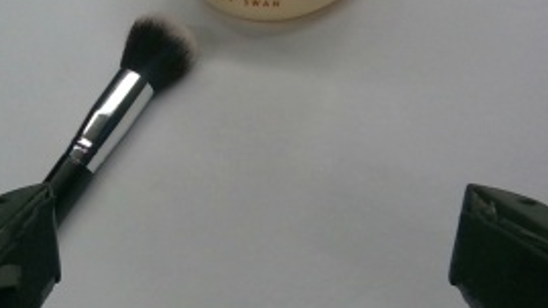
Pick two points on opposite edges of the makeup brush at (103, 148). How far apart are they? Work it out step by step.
True span ≈ 10.6 cm
Edges: (64, 217), (174, 24)
Span in the image = √((174 - 64)² + (217 - 24)²) = 222 px
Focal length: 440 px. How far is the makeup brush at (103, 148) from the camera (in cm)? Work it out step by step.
Distance from the camera = focal length · true span / span in the image = 440 · 10.6 / 222 = 21.0 cm
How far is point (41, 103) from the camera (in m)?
0.242
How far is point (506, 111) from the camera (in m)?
0.190
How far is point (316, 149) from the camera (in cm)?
19.9
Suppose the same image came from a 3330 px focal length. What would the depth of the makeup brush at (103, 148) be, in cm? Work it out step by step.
Distance from the camera = focal length · true span / span in the image = 3330 · 10.6 / 222 = 159.0 cm
